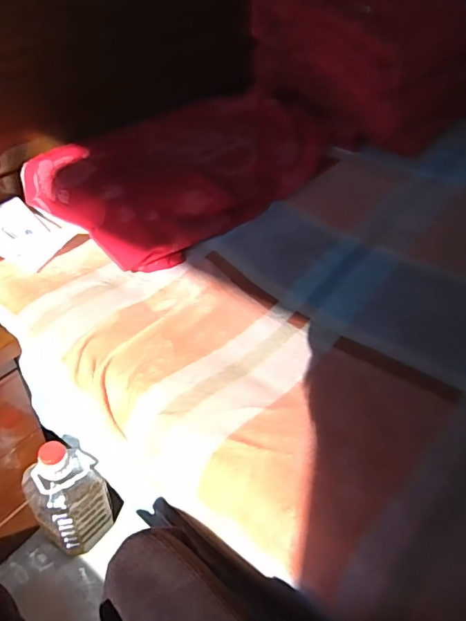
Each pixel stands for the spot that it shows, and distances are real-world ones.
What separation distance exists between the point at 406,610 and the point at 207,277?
21.12 inches

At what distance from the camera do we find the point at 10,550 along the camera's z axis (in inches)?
38.15

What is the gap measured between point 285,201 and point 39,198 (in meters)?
0.495

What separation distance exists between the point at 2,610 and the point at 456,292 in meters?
0.948

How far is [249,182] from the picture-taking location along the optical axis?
38.07 inches

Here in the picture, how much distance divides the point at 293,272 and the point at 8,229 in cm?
51.5

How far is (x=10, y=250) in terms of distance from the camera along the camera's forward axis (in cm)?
83.2

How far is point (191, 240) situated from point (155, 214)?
0.114 metres

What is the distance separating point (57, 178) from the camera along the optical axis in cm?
87.9

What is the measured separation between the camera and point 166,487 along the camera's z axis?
62.1 cm

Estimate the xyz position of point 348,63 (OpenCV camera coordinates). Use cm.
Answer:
(29.5, -63.4, 124.6)

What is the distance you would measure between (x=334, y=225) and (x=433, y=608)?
0.682 m

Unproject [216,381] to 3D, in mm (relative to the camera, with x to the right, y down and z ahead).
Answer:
(-22, 92, 632)

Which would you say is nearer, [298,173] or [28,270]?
[28,270]

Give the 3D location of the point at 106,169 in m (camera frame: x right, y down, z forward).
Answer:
(-0.230, -0.257, 0.886)

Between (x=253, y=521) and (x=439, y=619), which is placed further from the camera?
(x=253, y=521)

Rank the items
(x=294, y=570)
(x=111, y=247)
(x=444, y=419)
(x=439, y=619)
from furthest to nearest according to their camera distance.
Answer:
(x=111, y=247) > (x=444, y=419) > (x=294, y=570) > (x=439, y=619)

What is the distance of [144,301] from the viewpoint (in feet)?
2.522

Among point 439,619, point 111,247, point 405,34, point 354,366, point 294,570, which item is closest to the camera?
point 439,619

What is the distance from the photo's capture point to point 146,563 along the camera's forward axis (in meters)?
0.505

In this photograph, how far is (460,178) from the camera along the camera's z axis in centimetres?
113.9

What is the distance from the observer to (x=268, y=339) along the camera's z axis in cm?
70.3
